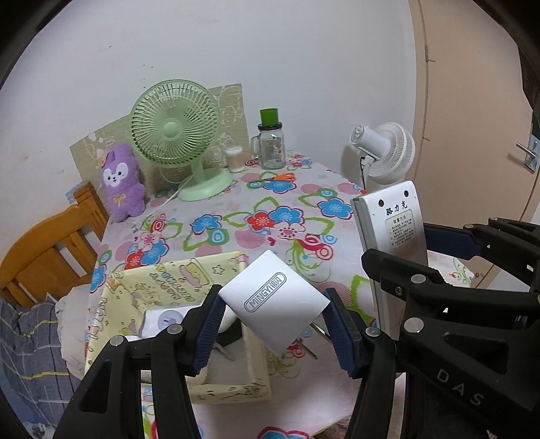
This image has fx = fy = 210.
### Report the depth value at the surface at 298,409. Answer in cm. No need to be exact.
17

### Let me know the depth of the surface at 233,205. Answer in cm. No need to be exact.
49

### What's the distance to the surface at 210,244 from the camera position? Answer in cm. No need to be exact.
39

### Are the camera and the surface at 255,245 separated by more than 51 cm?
No.

